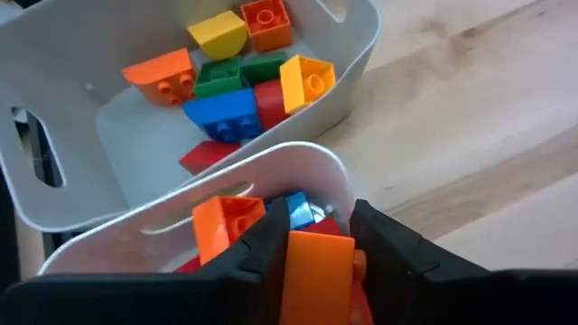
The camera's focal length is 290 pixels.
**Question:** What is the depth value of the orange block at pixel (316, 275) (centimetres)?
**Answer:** 8.3

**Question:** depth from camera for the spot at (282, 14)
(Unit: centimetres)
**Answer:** 22.3

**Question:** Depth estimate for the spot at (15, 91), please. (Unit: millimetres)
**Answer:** 174

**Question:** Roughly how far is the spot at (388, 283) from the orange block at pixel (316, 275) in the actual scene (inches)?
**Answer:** 0.8

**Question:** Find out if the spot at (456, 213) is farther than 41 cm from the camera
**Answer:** No

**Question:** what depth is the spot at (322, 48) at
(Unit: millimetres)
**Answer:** 220

